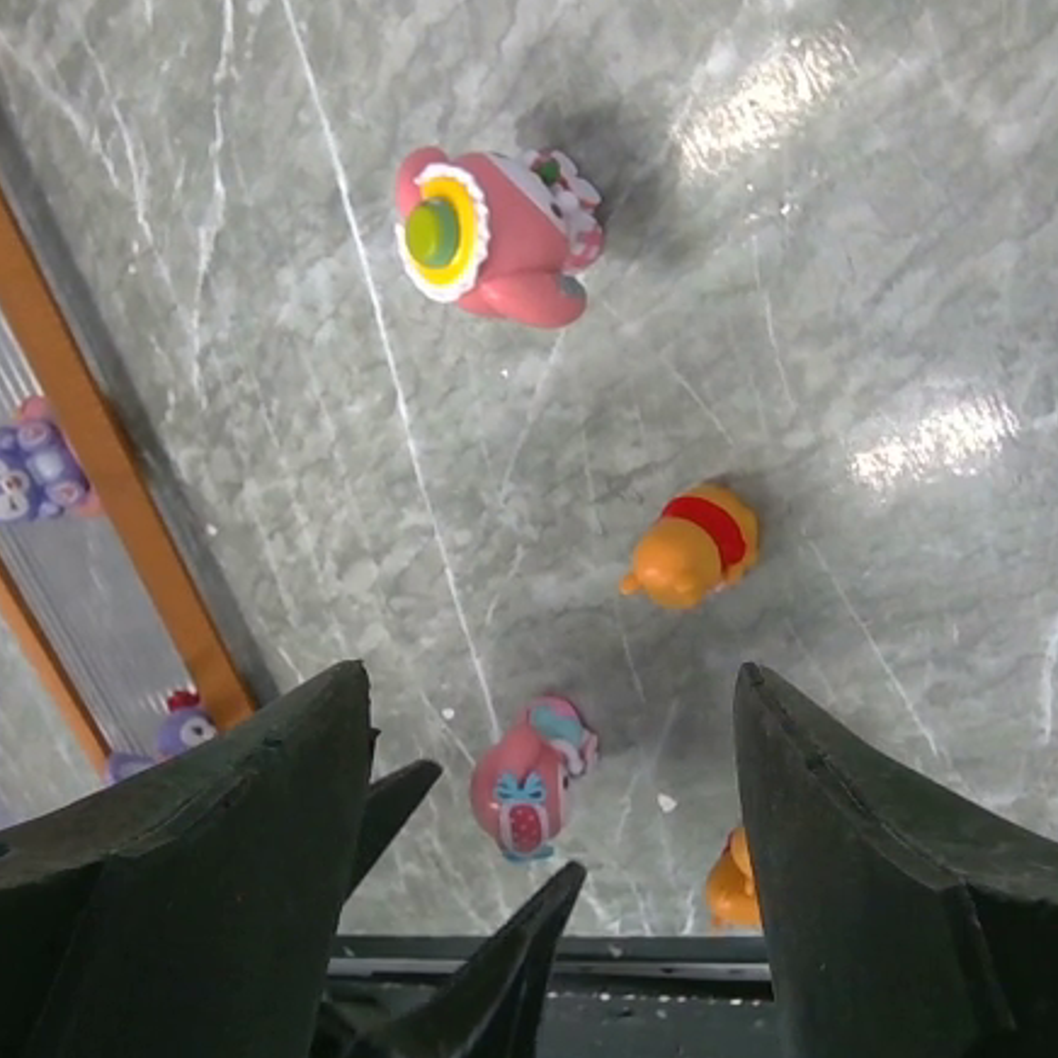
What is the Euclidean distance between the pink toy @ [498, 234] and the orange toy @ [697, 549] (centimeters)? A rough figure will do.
The vector from the pink toy @ [498, 234] to the orange toy @ [697, 549] has a length of 10 centimeters.

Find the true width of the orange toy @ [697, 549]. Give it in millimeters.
The real-world width of the orange toy @ [697, 549] is close to 26 millimeters.

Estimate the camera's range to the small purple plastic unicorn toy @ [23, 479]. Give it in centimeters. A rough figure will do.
The small purple plastic unicorn toy @ [23, 479] is at a depth of 43 centimeters.

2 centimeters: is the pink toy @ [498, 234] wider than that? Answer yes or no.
Yes

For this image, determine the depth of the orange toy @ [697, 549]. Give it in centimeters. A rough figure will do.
The camera sees the orange toy @ [697, 549] at a depth of 27 centimeters.

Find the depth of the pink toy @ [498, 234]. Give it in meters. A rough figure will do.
The pink toy @ [498, 234] appears at a camera distance of 0.23 meters.

